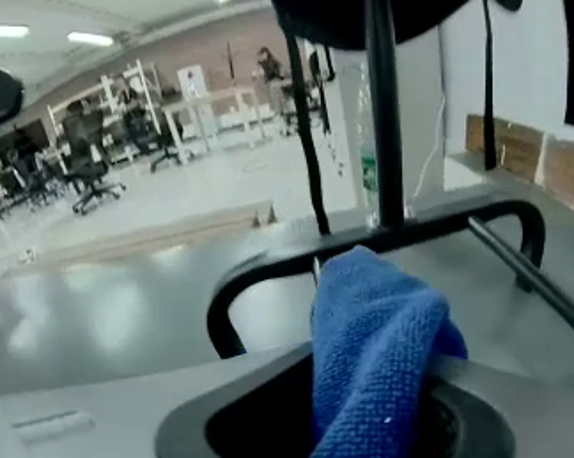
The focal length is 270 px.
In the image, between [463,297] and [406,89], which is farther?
[406,89]

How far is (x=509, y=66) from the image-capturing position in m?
0.50

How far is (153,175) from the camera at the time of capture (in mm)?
3505

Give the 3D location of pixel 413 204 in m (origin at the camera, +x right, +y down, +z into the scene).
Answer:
(0.313, -0.061, 0.611)

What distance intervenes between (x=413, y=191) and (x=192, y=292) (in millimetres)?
912

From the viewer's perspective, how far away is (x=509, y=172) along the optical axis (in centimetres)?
59.8

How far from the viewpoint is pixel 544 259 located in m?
0.33

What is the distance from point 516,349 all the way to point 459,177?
697 millimetres

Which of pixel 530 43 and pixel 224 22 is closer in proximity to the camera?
pixel 530 43

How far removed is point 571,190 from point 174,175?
350.6 centimetres

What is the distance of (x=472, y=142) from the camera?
0.77m

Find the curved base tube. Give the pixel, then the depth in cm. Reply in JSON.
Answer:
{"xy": [436, 225], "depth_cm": 23.5}

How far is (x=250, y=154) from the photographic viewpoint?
10.039 feet

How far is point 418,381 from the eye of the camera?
65mm

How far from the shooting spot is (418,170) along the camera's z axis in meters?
0.99

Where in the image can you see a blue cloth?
(374, 384)

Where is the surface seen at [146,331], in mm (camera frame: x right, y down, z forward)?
(-274, 195, 491)

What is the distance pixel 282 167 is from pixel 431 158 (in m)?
1.59

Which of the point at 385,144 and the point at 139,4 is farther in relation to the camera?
the point at 139,4
